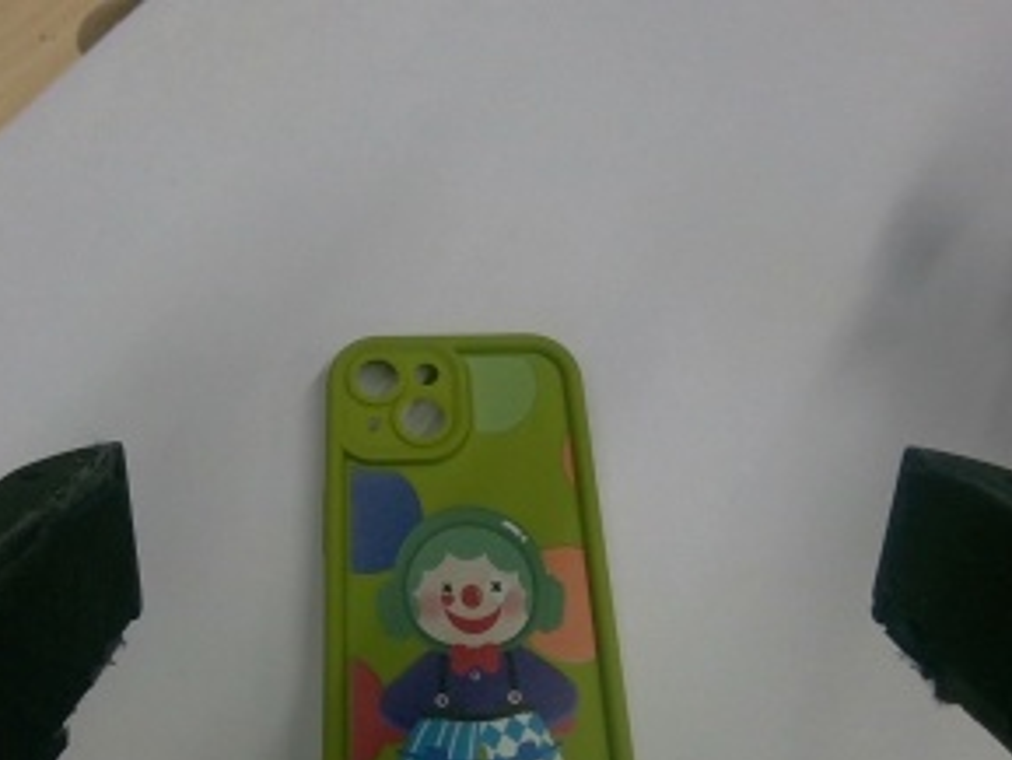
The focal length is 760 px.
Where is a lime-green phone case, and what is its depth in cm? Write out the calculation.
Pixel: (477, 712)
Endpoints: (327, 588), (607, 588)
Size in pixels = 607 - 327 = 280 px
True size ≈ 7.4 cm
Depth = focal length × true size / size in pixels = 760 × 7.4 / 280 = 20.1 cm
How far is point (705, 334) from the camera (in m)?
0.247
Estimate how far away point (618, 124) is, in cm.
28.0
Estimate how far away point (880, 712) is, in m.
0.202
